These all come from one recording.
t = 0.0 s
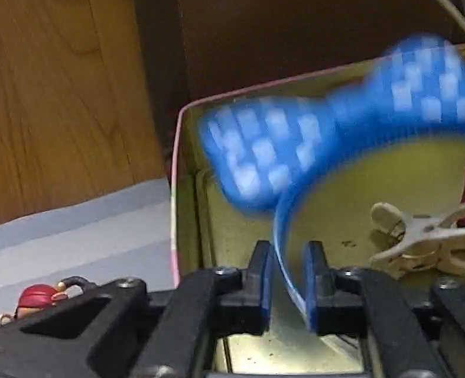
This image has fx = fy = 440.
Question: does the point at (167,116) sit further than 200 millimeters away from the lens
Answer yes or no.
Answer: yes

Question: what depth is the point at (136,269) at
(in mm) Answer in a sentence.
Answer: The range from the camera to the point at (136,269) is 300 millimeters.

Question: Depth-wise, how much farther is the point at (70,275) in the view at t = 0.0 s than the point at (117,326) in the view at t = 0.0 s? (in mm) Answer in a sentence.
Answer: Measured from the camera, the point at (70,275) in the view at t = 0.0 s sits behind the point at (117,326) in the view at t = 0.0 s by 228 millimeters.

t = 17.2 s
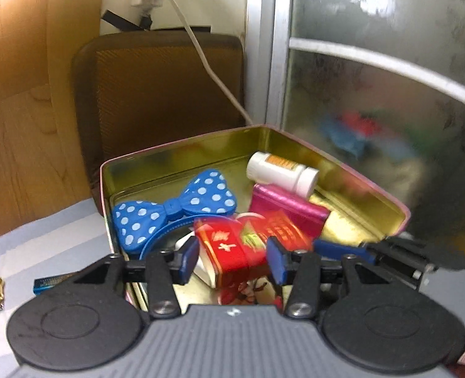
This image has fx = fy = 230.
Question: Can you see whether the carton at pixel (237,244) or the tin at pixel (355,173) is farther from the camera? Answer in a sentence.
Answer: Between the carton at pixel (237,244) and the tin at pixel (355,173), the greater distance from the camera belongs to the tin.

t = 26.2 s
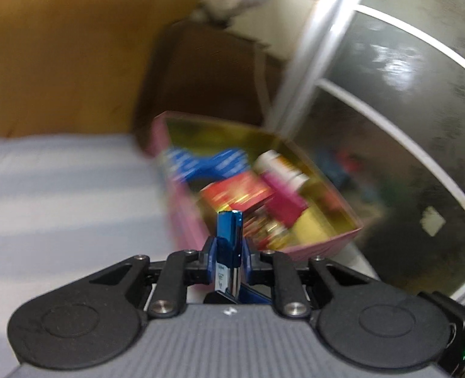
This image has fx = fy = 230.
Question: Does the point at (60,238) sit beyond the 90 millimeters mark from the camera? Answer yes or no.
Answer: yes

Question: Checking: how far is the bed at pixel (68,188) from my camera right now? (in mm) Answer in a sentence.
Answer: The range from the camera to the bed at pixel (68,188) is 260 millimeters.

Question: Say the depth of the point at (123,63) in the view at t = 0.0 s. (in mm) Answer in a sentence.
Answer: Seen from the camera, the point at (123,63) in the view at t = 0.0 s lies at a depth of 390 millimeters.

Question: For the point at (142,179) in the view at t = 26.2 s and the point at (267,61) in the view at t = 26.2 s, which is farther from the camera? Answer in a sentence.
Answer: Seen from the camera, of the point at (142,179) in the view at t = 26.2 s and the point at (267,61) in the view at t = 26.2 s the further one is the point at (267,61) in the view at t = 26.2 s.

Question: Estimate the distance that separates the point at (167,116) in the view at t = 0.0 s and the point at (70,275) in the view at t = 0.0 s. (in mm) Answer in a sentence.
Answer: Measured in 3D, the distance from the point at (167,116) in the view at t = 0.0 s to the point at (70,275) in the view at t = 0.0 s is 181 millimeters.

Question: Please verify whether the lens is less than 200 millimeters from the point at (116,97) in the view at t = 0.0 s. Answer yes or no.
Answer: no

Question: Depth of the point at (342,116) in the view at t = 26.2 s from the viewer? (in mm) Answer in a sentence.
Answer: Measured from the camera, the point at (342,116) in the view at t = 26.2 s is 536 millimeters away.

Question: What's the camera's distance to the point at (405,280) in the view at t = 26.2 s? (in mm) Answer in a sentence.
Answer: The distance from the camera to the point at (405,280) in the view at t = 26.2 s is 436 millimeters.

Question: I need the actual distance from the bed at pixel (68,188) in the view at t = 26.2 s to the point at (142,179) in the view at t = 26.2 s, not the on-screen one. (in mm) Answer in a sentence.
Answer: A string stretched from the bed at pixel (68,188) in the view at t = 26.2 s to the point at (142,179) in the view at t = 26.2 s would measure 123 millimeters.

